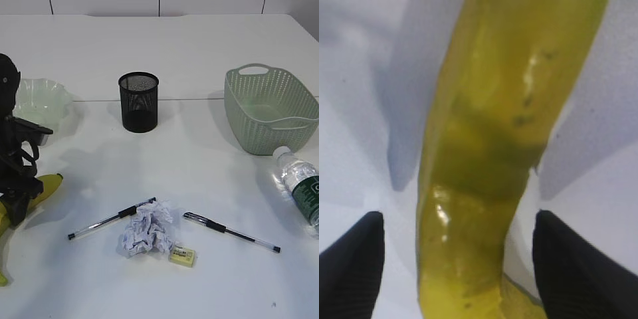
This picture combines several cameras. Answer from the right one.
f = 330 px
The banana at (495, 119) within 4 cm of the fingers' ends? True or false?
false

